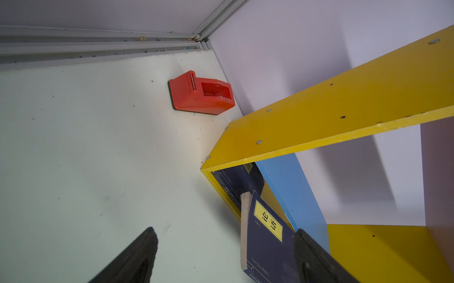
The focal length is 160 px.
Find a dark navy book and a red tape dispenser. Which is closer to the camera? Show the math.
Dark navy book: pixel (268, 264), depth ≈ 27.1 cm
Red tape dispenser: pixel (197, 94), depth ≈ 32.3 cm
Compare the depths: 27.1 < 32.3
Closer: dark navy book
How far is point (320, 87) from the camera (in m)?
0.326
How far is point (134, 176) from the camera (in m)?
0.254
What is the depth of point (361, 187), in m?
0.581
